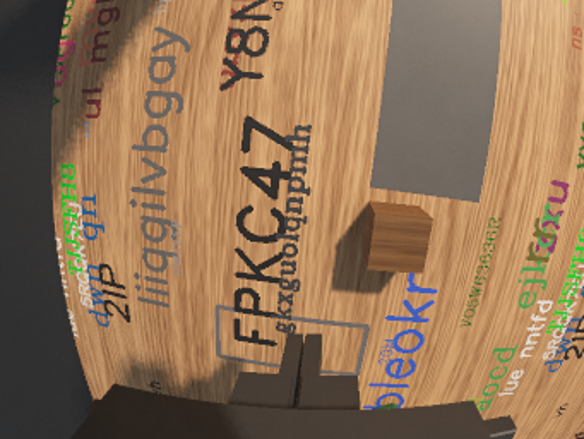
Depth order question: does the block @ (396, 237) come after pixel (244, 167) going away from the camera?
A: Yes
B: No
B

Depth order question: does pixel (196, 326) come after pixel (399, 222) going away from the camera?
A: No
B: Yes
B

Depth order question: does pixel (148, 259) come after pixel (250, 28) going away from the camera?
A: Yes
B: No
A

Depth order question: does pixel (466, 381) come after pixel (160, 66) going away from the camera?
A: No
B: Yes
B

